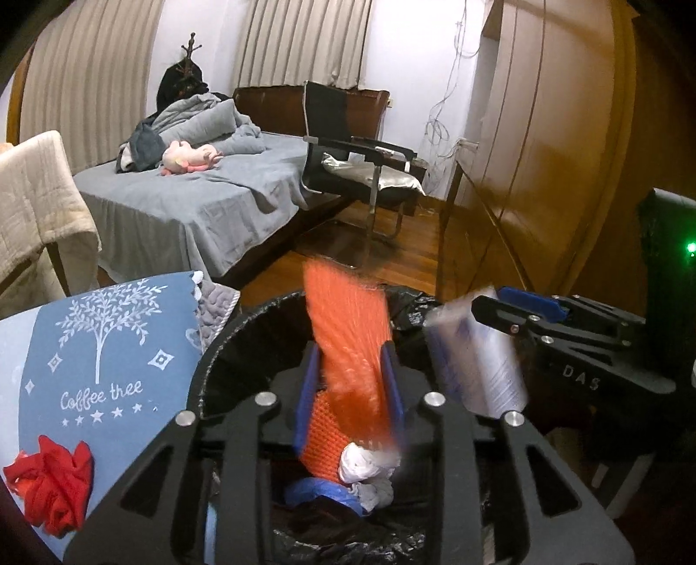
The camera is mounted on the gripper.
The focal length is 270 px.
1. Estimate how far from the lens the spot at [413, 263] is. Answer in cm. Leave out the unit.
156.2
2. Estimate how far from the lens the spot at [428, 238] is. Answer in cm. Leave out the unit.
191.8
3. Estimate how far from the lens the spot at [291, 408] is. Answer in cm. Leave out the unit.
7.8
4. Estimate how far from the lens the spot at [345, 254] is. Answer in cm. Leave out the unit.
147.7
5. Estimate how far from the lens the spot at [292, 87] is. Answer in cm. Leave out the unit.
211.3
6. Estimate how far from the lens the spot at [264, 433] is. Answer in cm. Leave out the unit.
6.6
